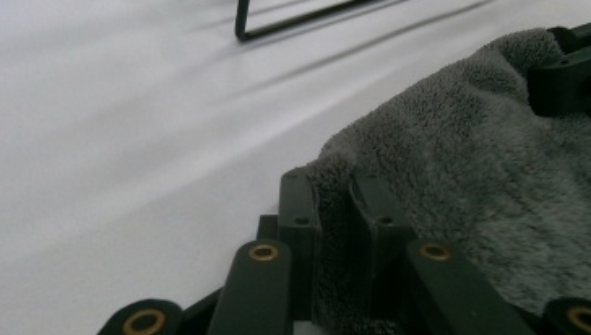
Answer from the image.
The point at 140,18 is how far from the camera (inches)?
The camera is 6 in from the point at 140,18.

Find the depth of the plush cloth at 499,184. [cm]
Somewhere near 12 cm.

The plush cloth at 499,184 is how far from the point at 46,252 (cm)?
About 14 cm apart.

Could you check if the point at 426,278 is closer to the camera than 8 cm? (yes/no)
yes

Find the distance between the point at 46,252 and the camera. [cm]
The point at 46,252 sits about 10 cm away.

